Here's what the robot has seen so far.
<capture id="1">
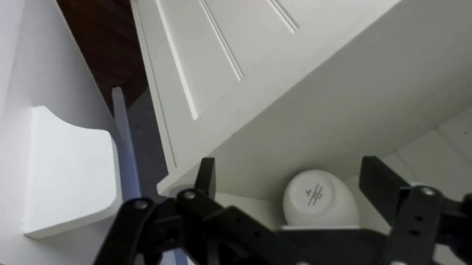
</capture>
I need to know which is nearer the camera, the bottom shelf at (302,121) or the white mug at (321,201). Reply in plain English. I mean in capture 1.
Of the bottom shelf at (302,121) and the white mug at (321,201), the lower depth value goes to the bottom shelf.
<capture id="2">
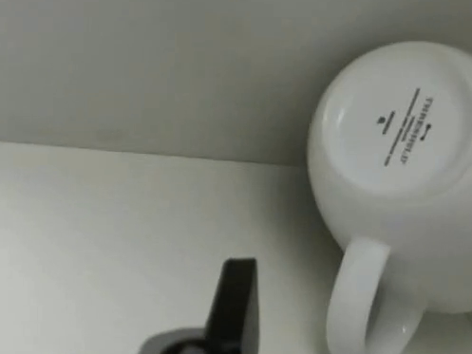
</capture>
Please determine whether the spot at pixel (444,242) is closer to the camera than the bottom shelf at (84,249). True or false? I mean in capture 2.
false
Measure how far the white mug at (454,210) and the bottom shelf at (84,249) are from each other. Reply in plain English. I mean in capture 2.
The 3D distance between the white mug at (454,210) and the bottom shelf at (84,249) comes to 0.129 m.
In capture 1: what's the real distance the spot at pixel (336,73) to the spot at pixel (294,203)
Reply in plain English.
The estimated distance from the spot at pixel (294,203) to the spot at pixel (336,73) is 0.189 m.
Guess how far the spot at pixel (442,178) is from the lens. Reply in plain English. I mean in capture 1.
The range from the camera to the spot at pixel (442,178) is 0.377 m.
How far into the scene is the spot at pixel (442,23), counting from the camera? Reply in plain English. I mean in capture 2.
From where the picture was taken, the spot at pixel (442,23) is about 0.267 m away.
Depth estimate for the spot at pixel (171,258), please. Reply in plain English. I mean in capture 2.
The range from the camera to the spot at pixel (171,258) is 0.238 m.
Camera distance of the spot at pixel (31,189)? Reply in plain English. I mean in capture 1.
The camera is separated from the spot at pixel (31,189) by 0.245 m.
